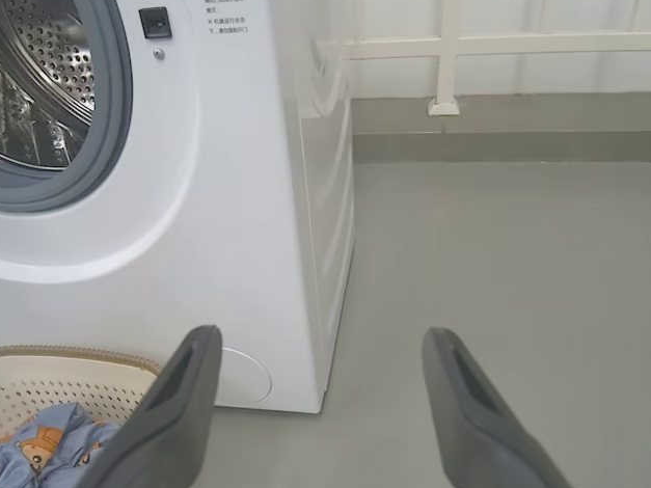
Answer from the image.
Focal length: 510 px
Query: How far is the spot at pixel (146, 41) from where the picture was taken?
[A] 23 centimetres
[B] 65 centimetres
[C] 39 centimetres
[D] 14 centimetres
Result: C
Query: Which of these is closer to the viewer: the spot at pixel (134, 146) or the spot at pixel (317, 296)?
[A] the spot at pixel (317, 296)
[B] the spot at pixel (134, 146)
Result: B
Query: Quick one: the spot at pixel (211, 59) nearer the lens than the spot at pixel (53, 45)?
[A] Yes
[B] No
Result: A
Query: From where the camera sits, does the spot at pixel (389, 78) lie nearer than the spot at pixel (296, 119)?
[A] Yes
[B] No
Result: B
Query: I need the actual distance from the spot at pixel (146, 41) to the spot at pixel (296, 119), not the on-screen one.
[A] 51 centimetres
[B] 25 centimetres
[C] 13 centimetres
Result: C
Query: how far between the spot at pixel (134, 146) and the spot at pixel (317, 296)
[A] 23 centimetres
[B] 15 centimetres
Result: A
